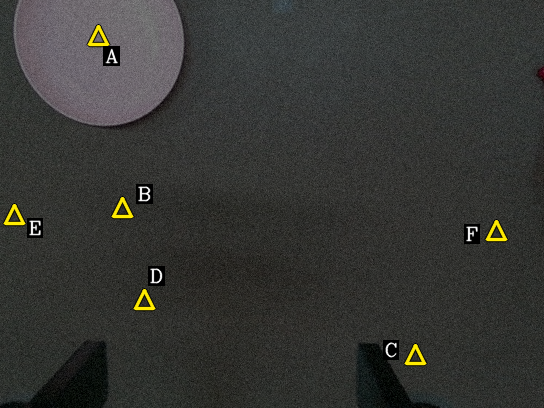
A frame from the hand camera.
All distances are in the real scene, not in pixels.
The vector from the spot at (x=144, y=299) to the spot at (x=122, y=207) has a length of 133 mm.
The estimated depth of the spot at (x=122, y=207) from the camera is 554 mm.
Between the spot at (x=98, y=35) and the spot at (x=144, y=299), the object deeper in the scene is the spot at (x=144, y=299).
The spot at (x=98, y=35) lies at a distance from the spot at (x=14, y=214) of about 262 mm.
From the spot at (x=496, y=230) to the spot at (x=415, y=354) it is 207 mm.
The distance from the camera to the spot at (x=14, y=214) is 553 mm.
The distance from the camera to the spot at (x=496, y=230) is 575 mm.
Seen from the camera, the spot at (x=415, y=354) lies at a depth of 614 mm.
